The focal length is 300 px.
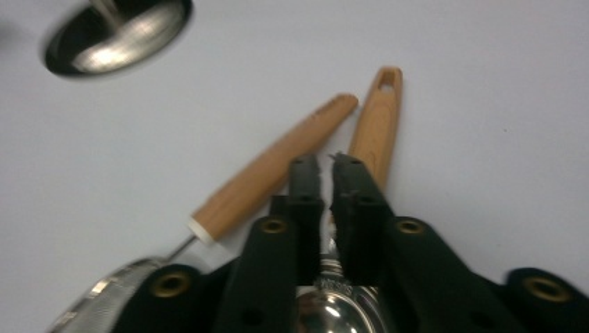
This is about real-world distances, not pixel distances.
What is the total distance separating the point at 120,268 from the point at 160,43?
19.3 cm

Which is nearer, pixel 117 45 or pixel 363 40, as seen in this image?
pixel 363 40

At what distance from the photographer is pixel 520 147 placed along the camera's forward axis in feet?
0.553

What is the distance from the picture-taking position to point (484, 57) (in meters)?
0.208

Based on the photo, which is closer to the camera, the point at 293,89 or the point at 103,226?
the point at 103,226

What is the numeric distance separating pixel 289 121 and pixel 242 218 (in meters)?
0.080

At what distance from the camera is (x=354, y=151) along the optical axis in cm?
15.9

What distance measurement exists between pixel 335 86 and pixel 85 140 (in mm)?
184

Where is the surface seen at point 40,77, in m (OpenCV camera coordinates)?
(-0.225, -0.079, 0.267)

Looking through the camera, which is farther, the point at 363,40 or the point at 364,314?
the point at 363,40

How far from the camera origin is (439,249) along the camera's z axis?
65 mm

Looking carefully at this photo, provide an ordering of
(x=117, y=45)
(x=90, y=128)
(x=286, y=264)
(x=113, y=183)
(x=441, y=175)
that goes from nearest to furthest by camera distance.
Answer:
(x=286, y=264) → (x=441, y=175) → (x=113, y=183) → (x=90, y=128) → (x=117, y=45)

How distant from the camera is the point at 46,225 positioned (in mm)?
183

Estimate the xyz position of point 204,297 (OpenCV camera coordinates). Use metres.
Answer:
(-0.018, 0.026, 0.059)

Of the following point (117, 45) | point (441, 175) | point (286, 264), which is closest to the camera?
point (286, 264)

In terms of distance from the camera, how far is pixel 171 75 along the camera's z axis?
243mm

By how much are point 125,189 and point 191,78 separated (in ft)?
0.329

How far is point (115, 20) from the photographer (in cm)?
28.5

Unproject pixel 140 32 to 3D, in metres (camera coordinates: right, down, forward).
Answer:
(-0.140, -0.122, 0.275)

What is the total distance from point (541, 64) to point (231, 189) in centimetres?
21.5

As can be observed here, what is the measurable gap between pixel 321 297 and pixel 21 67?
0.344 meters

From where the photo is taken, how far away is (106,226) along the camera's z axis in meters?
0.177

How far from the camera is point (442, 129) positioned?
7.15 inches
